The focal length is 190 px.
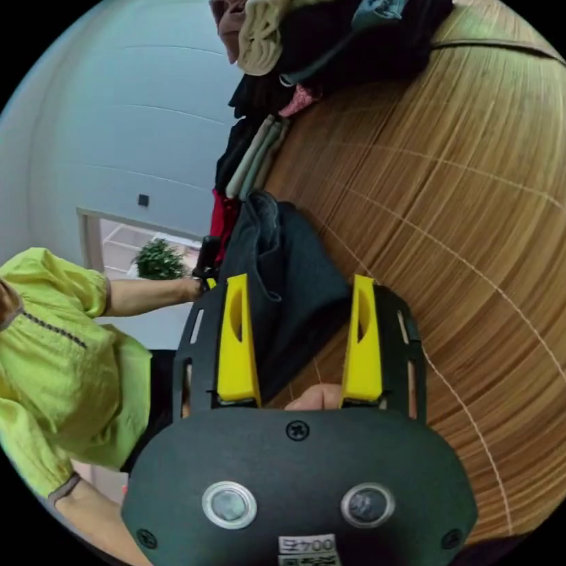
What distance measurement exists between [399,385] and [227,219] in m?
0.854

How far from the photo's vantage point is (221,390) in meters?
0.063

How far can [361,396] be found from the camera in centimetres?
5.8

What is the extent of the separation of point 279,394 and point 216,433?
242mm

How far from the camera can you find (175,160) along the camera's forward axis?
1272 mm

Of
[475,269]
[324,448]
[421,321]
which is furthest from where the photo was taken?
[421,321]

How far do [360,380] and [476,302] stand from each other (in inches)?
3.76

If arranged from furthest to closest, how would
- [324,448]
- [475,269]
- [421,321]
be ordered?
1. [421,321]
2. [475,269]
3. [324,448]

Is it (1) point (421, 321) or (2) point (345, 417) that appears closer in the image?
(2) point (345, 417)

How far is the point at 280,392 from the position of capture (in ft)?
0.826

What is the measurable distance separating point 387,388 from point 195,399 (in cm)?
7.1

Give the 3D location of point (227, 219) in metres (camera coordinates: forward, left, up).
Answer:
(0.798, 0.243, 0.276)

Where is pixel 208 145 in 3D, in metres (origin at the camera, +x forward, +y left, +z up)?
(1.266, 0.622, 1.092)

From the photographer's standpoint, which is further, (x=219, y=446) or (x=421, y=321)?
(x=421, y=321)

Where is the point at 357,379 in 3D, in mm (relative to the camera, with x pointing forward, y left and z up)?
(62, -27, -35)

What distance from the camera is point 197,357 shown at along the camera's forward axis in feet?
0.241

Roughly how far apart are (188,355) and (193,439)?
0.038m

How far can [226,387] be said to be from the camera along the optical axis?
0.209 feet

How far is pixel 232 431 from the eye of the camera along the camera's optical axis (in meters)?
0.045

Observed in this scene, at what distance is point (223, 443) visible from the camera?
0.042 m

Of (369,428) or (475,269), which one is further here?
(475,269)

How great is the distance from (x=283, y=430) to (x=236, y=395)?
0.079ft

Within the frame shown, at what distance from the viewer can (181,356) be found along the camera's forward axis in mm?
74
